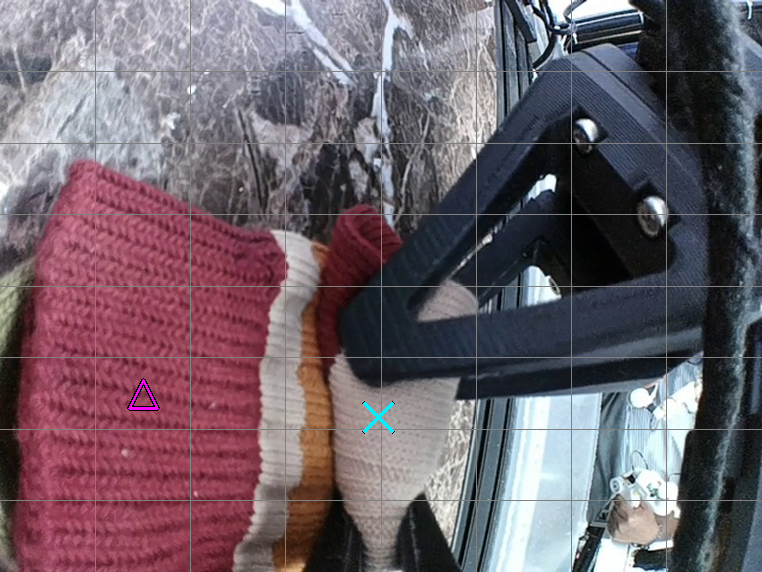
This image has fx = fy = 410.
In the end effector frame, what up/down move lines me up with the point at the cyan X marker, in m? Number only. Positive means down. -0.031
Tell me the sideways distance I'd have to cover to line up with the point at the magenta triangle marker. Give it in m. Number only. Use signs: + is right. -0.033
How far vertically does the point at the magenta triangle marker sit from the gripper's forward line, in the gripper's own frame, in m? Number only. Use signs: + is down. -0.051
